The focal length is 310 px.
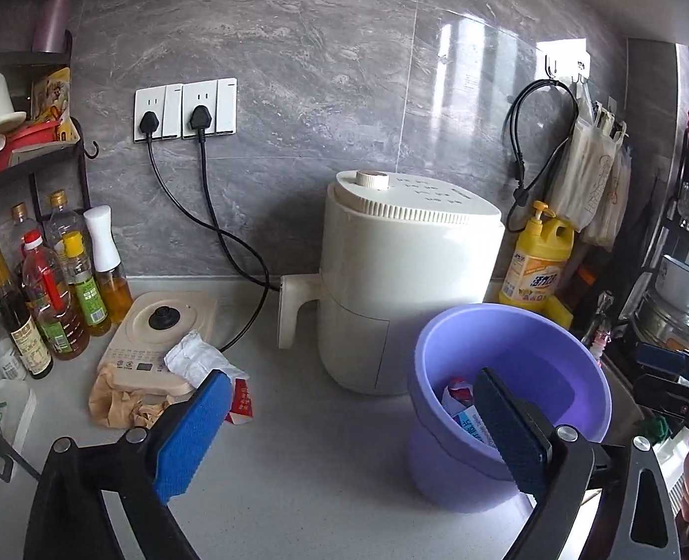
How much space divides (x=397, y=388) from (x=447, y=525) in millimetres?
191

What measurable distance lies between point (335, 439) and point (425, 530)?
15.3cm

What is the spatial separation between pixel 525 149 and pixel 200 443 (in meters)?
0.633

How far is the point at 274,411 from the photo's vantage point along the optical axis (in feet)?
1.158

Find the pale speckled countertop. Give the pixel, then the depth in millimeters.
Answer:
(311, 489), 268 millimeters

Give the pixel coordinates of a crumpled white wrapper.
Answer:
(197, 360)

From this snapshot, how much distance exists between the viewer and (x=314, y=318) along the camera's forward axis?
526mm

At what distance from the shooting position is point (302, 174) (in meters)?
0.458

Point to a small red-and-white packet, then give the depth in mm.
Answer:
(241, 403), 342 mm

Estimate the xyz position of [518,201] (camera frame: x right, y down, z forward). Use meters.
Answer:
(0.322, -0.147, 0.488)

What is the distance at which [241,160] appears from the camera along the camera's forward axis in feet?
1.415

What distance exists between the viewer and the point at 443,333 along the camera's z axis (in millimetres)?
282

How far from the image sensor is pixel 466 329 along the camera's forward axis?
299 mm

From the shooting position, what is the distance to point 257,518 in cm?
22.9

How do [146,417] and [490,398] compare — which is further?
[146,417]

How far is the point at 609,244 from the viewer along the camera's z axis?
1.623 feet

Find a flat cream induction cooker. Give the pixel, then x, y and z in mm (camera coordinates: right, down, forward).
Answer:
(162, 335), at (-279, 84, 403)

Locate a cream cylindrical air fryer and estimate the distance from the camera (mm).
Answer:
[405, 286], 301 mm

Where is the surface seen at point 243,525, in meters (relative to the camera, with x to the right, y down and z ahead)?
(-0.102, 0.242, 0.218)

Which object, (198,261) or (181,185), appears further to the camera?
(198,261)

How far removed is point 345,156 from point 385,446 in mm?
416
